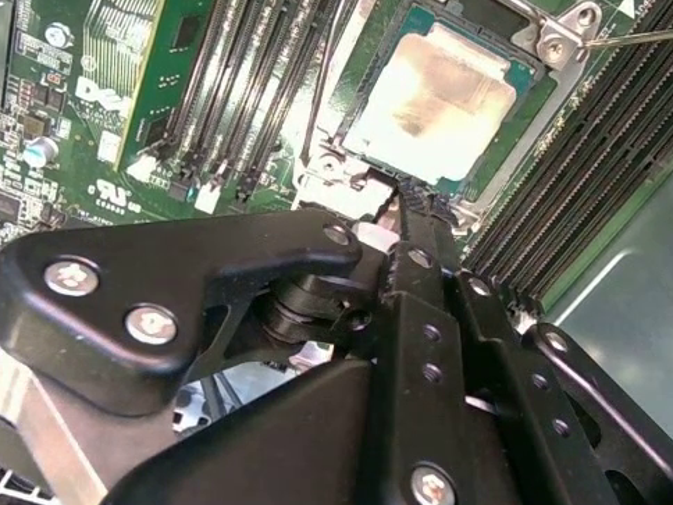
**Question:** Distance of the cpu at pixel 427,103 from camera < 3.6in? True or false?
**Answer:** False.

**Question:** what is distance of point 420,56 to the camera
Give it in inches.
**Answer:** 6.8in.

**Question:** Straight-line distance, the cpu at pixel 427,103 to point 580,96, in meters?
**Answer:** Estimated: 0.052m.

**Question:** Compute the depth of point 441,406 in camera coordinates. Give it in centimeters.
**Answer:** Roughly 7.5cm from the viewpoint.

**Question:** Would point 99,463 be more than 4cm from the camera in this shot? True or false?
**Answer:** True.

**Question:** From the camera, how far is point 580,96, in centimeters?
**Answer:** 18.0cm or so.

